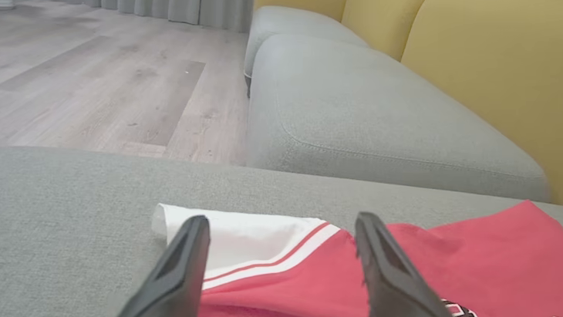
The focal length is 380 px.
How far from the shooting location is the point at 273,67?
1.082 meters

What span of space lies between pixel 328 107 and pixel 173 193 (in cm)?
45.0

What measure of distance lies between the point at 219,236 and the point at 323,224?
0.085m

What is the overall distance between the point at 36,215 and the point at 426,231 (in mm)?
328

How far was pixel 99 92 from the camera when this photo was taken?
5.292ft

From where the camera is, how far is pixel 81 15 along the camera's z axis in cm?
306.2

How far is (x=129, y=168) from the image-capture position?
0.397m

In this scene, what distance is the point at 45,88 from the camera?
60.37 inches

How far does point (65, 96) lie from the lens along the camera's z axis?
1.495 metres

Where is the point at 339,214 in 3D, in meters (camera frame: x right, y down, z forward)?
(0.057, 0.055, 0.364)

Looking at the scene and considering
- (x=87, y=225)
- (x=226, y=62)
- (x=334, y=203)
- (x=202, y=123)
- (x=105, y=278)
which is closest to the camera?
(x=105, y=278)

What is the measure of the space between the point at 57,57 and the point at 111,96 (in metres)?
0.612

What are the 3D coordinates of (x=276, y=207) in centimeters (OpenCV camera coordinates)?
(-0.4, 4.8, 36.0)

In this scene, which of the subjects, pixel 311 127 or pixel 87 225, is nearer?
pixel 87 225

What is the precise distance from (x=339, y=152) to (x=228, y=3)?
328.4 cm

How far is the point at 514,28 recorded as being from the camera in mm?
984

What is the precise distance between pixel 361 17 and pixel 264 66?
1.296 m

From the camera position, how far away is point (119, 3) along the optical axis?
11.341 feet

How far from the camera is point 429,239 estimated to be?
0.321 meters

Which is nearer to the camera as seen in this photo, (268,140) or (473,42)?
(268,140)

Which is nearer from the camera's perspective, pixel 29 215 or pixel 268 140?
pixel 29 215

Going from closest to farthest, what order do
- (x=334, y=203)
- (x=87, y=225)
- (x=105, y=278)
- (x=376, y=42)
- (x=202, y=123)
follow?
(x=105, y=278) < (x=87, y=225) < (x=334, y=203) < (x=202, y=123) < (x=376, y=42)

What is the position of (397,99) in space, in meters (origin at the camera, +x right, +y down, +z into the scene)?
(0.258, -0.129, 0.852)
